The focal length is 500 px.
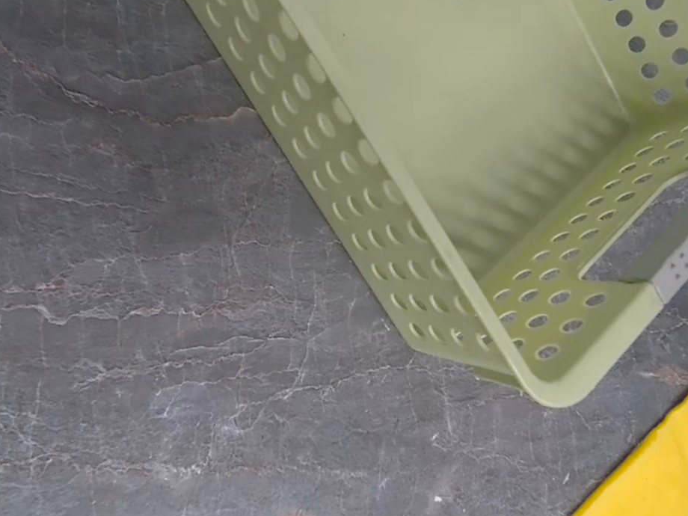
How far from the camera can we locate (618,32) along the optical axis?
0.966ft

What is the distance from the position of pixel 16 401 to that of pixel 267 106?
0.148 m

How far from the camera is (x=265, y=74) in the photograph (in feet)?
0.631

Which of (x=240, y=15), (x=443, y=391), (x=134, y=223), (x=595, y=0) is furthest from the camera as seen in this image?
(x=595, y=0)

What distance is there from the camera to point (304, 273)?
0.229 metres

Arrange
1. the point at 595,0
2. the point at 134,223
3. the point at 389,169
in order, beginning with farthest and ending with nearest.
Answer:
the point at 595,0 → the point at 134,223 → the point at 389,169

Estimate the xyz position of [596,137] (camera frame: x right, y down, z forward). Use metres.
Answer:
(0.139, -0.063, 0.304)

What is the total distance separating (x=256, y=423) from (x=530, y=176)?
0.611 feet

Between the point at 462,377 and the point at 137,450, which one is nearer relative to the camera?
the point at 137,450

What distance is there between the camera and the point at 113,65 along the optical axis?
20.0cm

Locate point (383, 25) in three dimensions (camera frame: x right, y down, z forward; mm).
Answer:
(17, -105, 251)

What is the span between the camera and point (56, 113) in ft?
0.621

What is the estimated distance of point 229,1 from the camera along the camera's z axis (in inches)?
7.06

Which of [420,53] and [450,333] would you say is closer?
[450,333]

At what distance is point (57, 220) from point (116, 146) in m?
0.037

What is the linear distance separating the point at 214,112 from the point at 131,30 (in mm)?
46

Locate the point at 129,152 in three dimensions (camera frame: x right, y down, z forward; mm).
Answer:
(-90, -41, 200)

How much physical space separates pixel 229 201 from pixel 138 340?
6.8 cm

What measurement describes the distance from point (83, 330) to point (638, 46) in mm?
311

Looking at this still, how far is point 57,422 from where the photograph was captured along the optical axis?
18.2 cm

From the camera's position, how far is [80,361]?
0.612 feet

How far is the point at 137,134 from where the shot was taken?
0.202 m

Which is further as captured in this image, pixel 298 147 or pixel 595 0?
pixel 595 0
